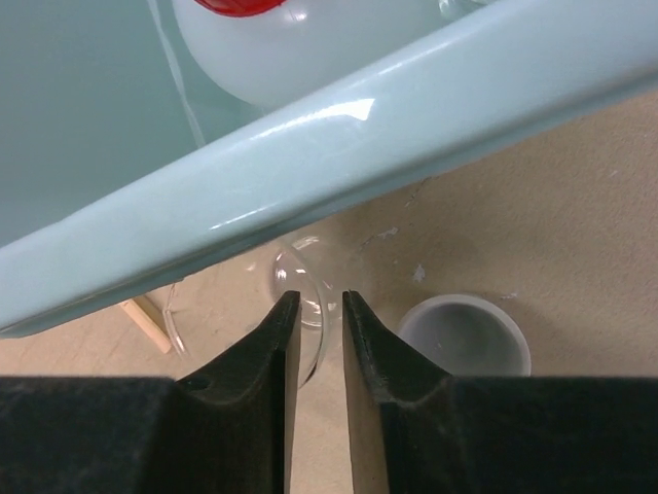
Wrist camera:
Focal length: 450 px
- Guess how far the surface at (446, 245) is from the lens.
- 7.3 inches.
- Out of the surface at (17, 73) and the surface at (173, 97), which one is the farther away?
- The surface at (173, 97).
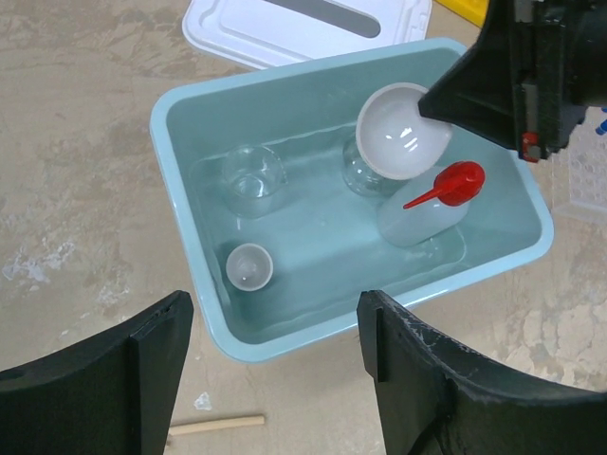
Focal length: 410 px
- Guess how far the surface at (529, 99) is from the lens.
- 7.7 inches.
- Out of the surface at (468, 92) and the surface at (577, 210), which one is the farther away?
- The surface at (577, 210).
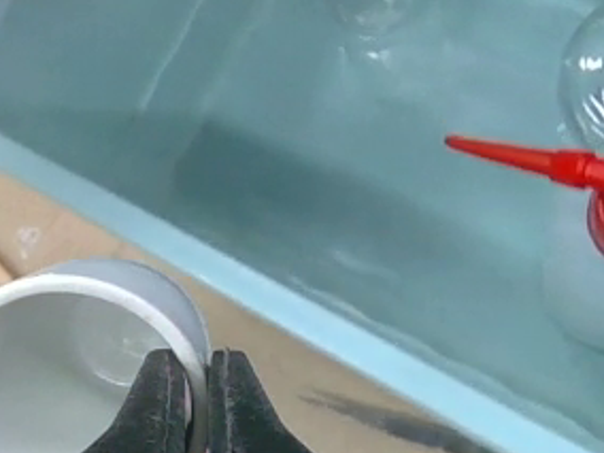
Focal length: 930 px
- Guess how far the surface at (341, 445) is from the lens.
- 15.9 inches.
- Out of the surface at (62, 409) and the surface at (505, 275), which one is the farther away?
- The surface at (505, 275).
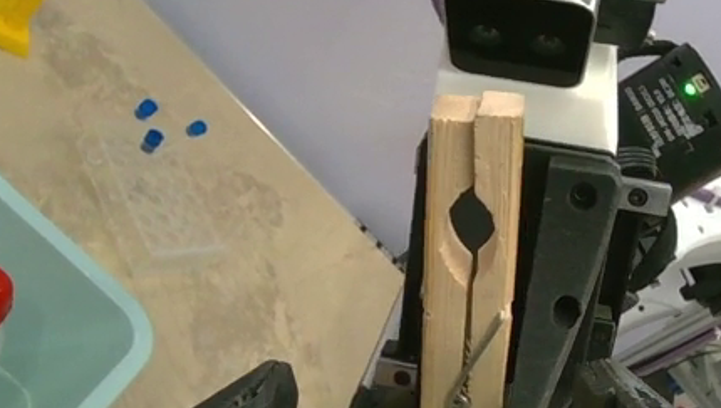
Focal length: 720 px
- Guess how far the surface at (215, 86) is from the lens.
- 33.8 inches.
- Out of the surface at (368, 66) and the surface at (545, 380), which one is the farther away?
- The surface at (368, 66).
